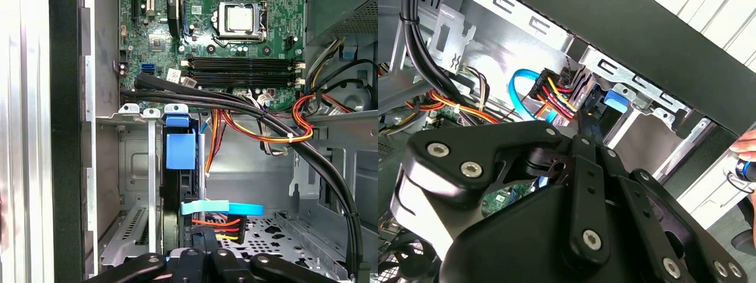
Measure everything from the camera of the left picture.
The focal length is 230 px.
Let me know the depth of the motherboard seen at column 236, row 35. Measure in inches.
It's 12.0 inches away.
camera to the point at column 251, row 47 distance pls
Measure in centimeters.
The depth is 31.1 centimeters.
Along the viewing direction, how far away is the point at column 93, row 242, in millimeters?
Maybe 161 millimeters.
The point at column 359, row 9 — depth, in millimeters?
The point at column 359, row 9 sits about 232 millimeters away.
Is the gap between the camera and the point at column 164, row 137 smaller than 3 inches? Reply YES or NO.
NO
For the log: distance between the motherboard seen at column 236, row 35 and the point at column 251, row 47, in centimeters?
Straight line: 2.5 centimeters.
